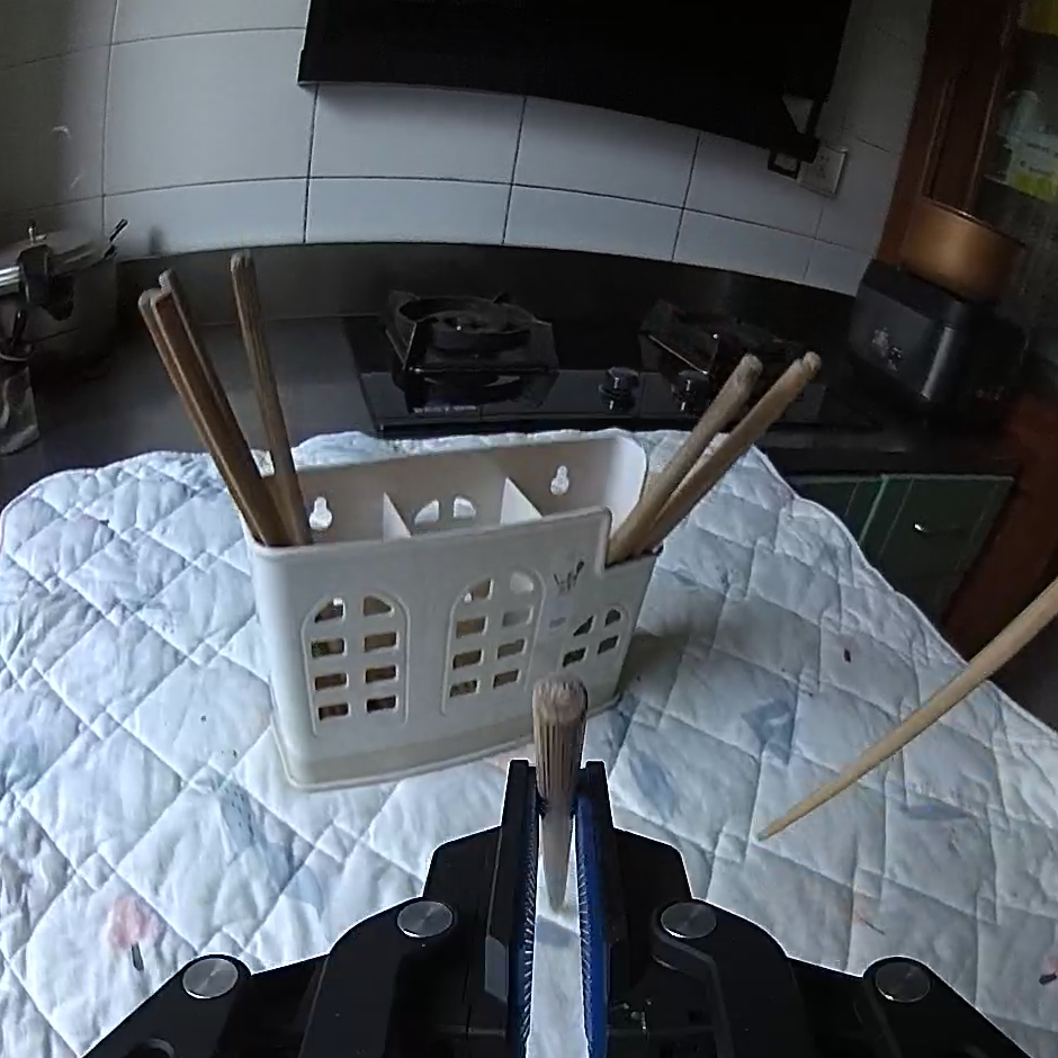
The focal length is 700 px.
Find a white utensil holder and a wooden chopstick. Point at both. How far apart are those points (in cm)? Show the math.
White utensil holder: pixel (460, 577), depth ~ 27.2 cm
Wooden chopstick: pixel (636, 532), depth ~ 30.2 cm
Offset across the image ~ 7.5 cm
Depth offset = 30.2 - 27.2 = 3.0 cm
Distance = sqrt(offset across the image**2 + depth offset**2) = sqrt(7.5**2 + 3.0**2) = 8.1 cm
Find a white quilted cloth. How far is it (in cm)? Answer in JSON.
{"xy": [116, 826], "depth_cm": 27.4}
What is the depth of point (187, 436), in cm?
62.3
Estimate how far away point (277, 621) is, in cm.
25.3
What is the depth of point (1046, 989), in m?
0.26
